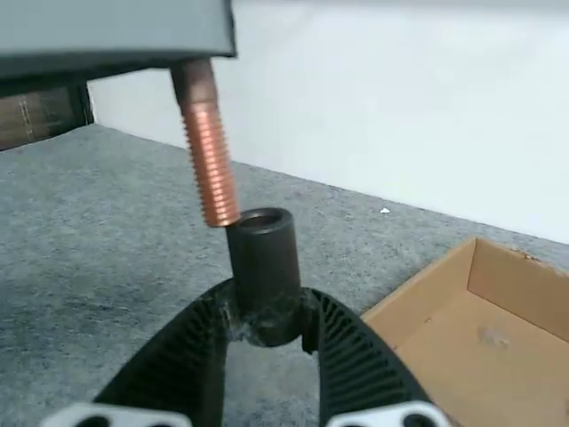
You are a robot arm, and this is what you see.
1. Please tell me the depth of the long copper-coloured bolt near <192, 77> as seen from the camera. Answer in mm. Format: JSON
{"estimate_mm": 101}
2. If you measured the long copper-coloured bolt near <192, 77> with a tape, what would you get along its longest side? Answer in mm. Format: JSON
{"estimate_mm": 42}
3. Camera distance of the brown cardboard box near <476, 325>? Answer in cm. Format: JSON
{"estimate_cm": 29.5}
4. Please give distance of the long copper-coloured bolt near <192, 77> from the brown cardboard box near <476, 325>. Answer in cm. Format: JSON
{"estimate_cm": 27.6}
